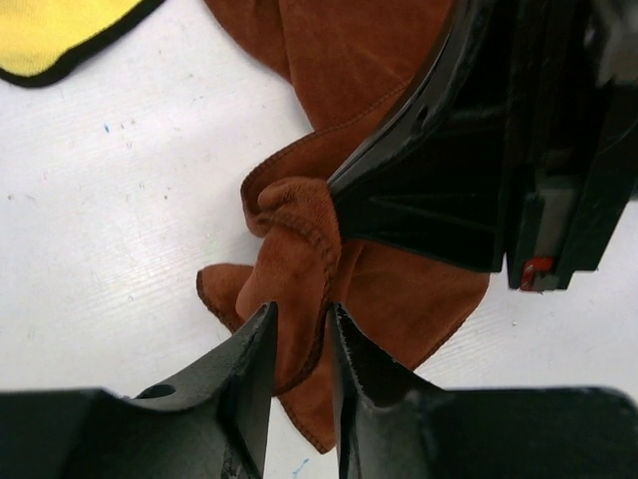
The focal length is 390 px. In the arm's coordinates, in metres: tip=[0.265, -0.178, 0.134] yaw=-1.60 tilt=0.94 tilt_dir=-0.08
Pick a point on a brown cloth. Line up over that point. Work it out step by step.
Brown cloth: at (349, 55)
Spot straight below the gripper: (304, 306)
Offset right in the picture ≈ 0.035 m
Offset up in the picture ≈ 0.170 m
Picture right, in the arm's axes = (cos(yaw), sin(yaw)) = (cos(-1.60), sin(-1.60)) = (-0.029, -1.000)
Picture up, in the arm's axes = (-sin(yaw), cos(yaw)) = (1.000, -0.029)
Move = offset right × picture right + offset up × picture up = 0.035 × (-0.029, -1.000) + 0.170 × (1.000, -0.029) = (0.169, -0.040) m
New position = tip + move = (0.265, -0.178) + (0.169, -0.040) = (0.434, -0.218) m
Distance to move = √(0.169² + (-0.040)²) = 0.174 m
Lined up before moving (within 0.02 m)? 0.174 ≥ 0.02, so no
